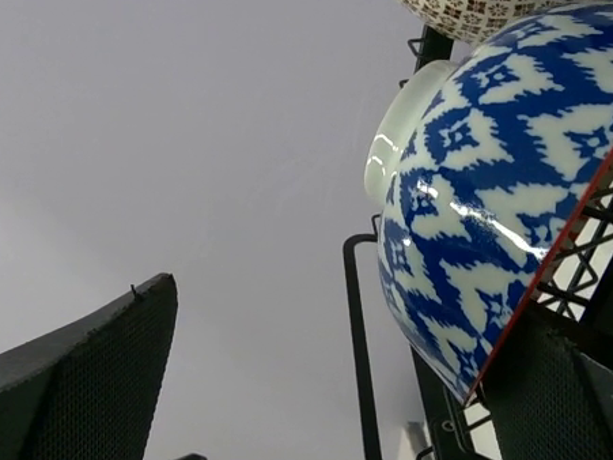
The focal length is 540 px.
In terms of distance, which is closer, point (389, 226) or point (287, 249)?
point (389, 226)

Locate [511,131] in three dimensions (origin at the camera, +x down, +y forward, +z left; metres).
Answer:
(-0.019, 0.099, -0.039)

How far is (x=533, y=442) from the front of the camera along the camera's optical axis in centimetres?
10.3

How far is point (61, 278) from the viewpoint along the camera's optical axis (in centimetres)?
63.9

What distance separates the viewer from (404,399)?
0.720m

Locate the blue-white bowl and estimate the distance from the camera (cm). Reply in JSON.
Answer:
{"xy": [522, 184], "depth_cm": 9.6}

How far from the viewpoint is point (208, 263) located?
0.642 metres

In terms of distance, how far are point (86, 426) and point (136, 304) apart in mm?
30

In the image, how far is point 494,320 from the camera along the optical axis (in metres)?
0.102

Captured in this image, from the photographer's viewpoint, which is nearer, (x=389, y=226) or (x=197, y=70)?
(x=389, y=226)

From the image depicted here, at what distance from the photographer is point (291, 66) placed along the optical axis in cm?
56.6

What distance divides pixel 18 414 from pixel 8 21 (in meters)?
0.585

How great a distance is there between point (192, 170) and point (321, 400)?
34.7 centimetres

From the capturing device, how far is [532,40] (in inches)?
4.26

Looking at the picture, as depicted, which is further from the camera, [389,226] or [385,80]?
[385,80]

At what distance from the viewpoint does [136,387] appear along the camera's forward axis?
0.118 m

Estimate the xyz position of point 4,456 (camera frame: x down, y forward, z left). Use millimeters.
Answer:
(29, 72, 39)

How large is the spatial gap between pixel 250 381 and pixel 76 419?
633 millimetres
